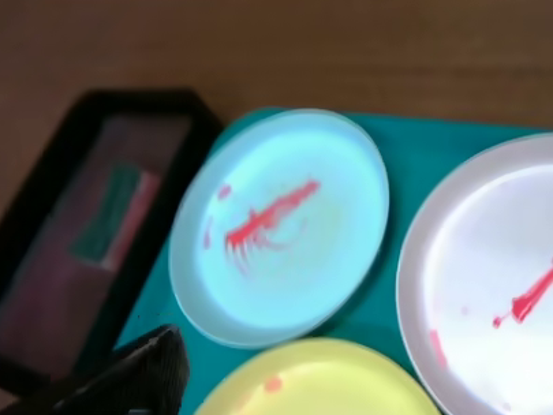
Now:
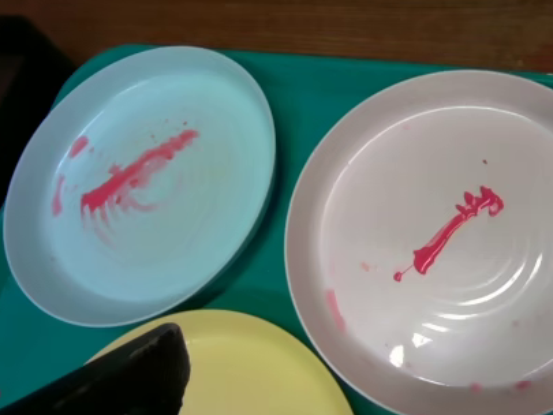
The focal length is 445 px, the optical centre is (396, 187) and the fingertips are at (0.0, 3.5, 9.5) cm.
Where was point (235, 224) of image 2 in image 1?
[352, 266]
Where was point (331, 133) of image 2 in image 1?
[439, 188]
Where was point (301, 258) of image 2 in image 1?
[409, 299]
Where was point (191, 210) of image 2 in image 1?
[314, 251]
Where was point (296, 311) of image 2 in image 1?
[406, 347]
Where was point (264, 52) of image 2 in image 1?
[379, 114]
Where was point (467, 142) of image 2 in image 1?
out of view
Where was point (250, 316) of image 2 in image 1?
[365, 347]
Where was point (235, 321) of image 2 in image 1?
[351, 351]
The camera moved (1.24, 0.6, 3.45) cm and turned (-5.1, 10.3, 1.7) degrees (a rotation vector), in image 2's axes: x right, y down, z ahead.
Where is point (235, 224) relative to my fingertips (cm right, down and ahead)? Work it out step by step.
Match in image 1: (352, 266)
Lens distortion: small
Without the rotation = (352, 266) rotated by (5.1, -10.3, -1.7) degrees = (272, 230)
Shift in x = 272 − 235 = 37 px
Pixels from centre = 272 − 396 = -124 px
Depth = (focal length × move right − pixels from centre × move ahead) ÷ shift = (445 × 1.24 − (-124) × 3.45) ÷ 37 = (551.8 − (-427.8)) ÷ 37 = 979.6 ÷ 37 = 26.5 cm
Right of the camera = (x − centre x) × depth ÷ focal length = (235 − 396) × 26.5 ÷ 445 = -9.6 cm
Down from the camera = (y − centre y) × depth ÷ focal length = (224 − 187) × 26.5 ÷ 445 = 2.2 cm
Offset = (right, down, depth) − fingertips = (-9.6, 2.2, 26.5) − (0.0, 3.5, 9.5) = (-9.6, -1.3, 17.0) cm
Between the fingers? no
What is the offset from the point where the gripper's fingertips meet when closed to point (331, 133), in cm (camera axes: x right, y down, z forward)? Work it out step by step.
Match in image 1: (439, 188)
Lens distortion: small
Without the rotation = (439, 188) rotated by (5.1, -10.3, -1.7) degrees = (358, 148)
Shift in x = 358 − 331 = 27 px
Pixels from centre = 358 − 396 = -38 px
Depth = (focal length × move right − pixels from centre × move ahead) ÷ shift = (445 × 1.24 − (-38) × 3.45) ÷ 27 = (551.8 − (-131.1)) ÷ 27 = 682.9 ÷ 27 = 25.3 cm
Right of the camera = (x − centre x) × depth ÷ focal length = (331 − 396) × 25.3 ÷ 445 = -3.7 cm
Down from the camera = (y − centre y) × depth ÷ focal length = (133 − 187) × 25.3 ÷ 445 = -3.1 cm
Offset = (right, down, depth) − fingertips = (-3.7, -3.1, 25.3) − (0.0, 3.5, 9.5) = (-3.7, -6.6, 15.8) cm
Between the fingers? no
